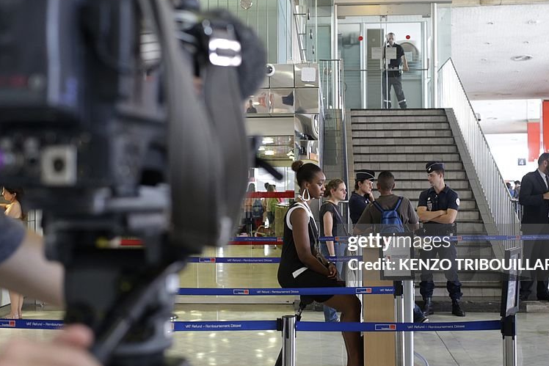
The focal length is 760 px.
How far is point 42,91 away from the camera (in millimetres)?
522

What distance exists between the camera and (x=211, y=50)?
71cm

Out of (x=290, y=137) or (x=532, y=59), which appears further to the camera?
(x=532, y=59)

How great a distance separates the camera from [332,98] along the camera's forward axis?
1458 cm

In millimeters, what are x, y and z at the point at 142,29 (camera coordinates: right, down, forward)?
(-105, -122, 603)

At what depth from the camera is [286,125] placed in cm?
970

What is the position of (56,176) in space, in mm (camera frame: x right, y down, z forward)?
(-165, -5, 574)

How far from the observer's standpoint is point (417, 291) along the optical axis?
24.5 ft

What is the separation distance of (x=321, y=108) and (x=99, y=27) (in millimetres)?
11651

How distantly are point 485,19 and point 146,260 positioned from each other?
21.3 m

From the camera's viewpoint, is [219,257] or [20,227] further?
[219,257]

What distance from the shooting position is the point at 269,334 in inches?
313

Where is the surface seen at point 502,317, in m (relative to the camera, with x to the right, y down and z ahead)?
(1.14, 0.67, 3.85)

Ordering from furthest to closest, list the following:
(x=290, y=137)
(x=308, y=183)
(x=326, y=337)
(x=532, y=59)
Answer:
(x=532, y=59), (x=290, y=137), (x=326, y=337), (x=308, y=183)

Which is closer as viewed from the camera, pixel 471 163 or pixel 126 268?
pixel 126 268

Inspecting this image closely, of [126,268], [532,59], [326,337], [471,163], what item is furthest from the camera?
[532,59]

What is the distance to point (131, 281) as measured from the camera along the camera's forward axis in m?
0.64

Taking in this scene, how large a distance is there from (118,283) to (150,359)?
0.23 ft

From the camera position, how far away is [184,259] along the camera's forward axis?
65cm

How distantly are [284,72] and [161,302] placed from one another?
30.1 ft

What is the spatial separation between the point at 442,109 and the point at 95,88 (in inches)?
666

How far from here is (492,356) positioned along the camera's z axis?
693cm

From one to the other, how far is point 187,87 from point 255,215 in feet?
31.8
